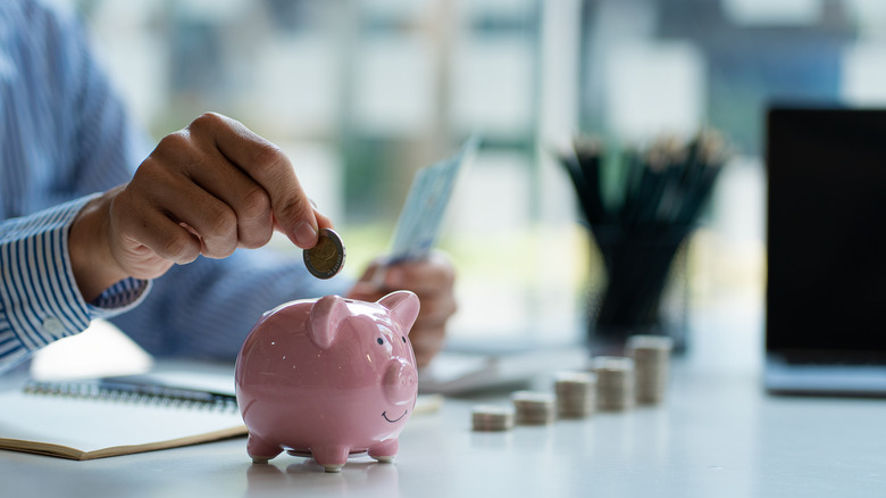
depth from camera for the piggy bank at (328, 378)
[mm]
670mm.
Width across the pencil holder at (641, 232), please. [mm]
86mm.
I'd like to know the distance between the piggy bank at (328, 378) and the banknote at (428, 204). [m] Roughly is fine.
0.25m.
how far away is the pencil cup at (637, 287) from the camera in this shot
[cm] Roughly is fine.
115cm.
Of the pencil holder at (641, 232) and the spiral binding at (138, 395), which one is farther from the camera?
The pencil holder.
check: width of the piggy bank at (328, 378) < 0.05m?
No.
